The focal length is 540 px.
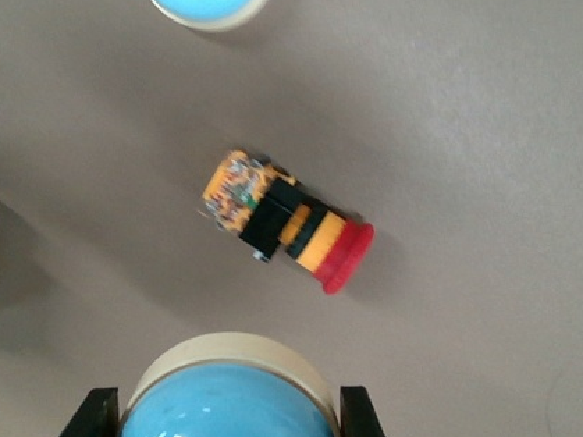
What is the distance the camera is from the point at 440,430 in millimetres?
291

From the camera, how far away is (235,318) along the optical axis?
286 mm

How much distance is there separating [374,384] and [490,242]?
0.095 meters

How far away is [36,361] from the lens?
0.305 metres

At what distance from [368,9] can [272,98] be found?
0.059m

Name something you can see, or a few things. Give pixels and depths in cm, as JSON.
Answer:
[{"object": "light blue bell", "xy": [227, 434], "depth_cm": 12.3}]

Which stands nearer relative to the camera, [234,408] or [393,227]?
[234,408]

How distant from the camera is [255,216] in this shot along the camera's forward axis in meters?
0.243

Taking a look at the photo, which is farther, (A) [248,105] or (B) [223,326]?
(B) [223,326]

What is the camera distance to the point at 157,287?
0.940 ft

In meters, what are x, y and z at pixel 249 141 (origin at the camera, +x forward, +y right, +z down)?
(0.263, -0.021, -0.038)

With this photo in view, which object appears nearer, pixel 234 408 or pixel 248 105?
pixel 234 408

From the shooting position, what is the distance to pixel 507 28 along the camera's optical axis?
24.1 centimetres

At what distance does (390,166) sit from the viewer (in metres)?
0.260

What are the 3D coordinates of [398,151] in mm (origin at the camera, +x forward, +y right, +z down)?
(258, 50, -32)

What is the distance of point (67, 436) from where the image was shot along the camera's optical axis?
125 millimetres

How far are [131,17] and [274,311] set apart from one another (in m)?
0.163

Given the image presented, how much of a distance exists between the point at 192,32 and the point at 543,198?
0.183m
